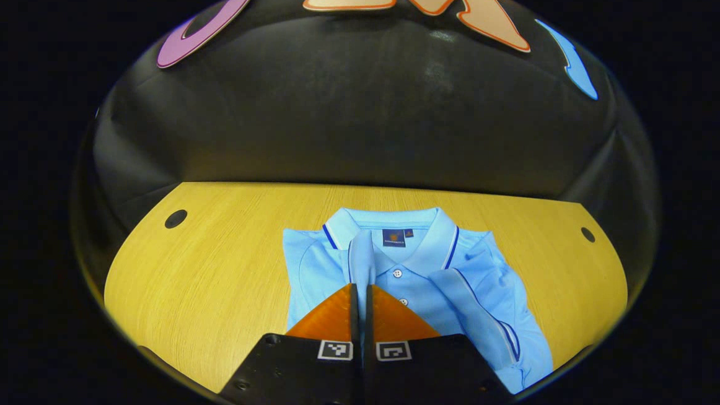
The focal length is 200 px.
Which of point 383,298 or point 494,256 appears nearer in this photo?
point 383,298

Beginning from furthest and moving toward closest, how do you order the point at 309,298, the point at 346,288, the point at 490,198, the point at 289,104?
the point at 490,198 > the point at 289,104 > the point at 309,298 > the point at 346,288

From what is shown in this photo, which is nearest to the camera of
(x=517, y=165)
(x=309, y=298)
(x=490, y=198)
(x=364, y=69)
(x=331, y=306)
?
(x=331, y=306)

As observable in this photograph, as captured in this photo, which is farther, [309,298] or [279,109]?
[279,109]

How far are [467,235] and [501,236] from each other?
0.063m

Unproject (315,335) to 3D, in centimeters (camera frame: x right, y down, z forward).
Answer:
(-2.2, 7.2, 7.2)

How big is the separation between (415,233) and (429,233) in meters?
0.022

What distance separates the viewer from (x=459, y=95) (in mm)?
189

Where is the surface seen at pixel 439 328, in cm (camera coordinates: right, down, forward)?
(6.6, 11.9, 12.4)

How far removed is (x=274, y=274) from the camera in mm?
182

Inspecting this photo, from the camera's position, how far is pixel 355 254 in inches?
6.45

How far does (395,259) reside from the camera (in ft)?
0.666

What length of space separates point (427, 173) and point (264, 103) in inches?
10.42

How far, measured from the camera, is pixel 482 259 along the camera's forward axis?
0.568 feet

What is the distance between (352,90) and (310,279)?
239mm

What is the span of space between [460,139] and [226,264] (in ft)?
1.156

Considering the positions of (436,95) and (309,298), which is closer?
(309,298)

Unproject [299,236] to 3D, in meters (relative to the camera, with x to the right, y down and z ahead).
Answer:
(-0.069, 0.044, 0.216)

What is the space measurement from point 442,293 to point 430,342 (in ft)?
0.363

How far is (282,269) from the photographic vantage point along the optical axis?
0.189 m

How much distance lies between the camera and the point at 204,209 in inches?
10.59

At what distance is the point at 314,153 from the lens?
27.8 cm

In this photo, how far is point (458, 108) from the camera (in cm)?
20.3
